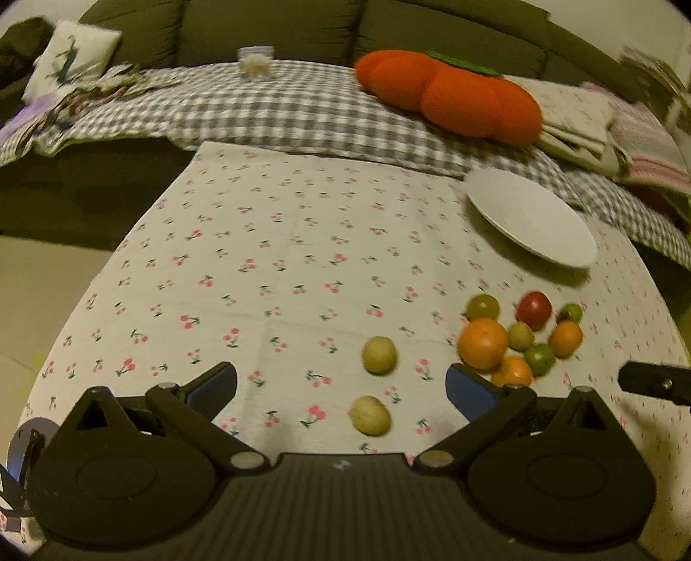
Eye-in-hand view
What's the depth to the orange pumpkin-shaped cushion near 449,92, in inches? 15.5 inches
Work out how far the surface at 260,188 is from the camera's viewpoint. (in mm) 382 millimeters
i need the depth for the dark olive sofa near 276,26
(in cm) 69.5 centimeters
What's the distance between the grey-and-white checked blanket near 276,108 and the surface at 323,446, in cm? 46.2 centimeters
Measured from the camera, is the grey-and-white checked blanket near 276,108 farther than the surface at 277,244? yes
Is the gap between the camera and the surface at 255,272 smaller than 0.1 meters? no
